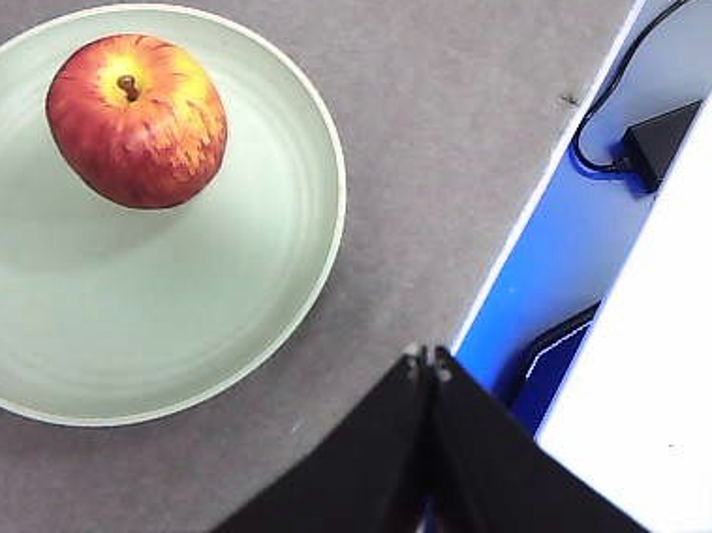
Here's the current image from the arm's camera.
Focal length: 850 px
Suppose a robot drags the apple a little to the left. Relative to the image, is that away from the centre or toward the centre?
away from the centre

Would making a life-size cutout of the green plate at (81,310) as large as the apple really is require scaling it up?
no

Suppose the robot's fingers can barely span the apple. Would they span the green plate at (81,310)?
no

Of the two upright gridlines in a rule-of-thirds overlay, which one, left or right, is more distant from the apple?
right

Hit the green plate at (81,310) from its right side, as seen in the image: would it move toward the picture's middle?
no

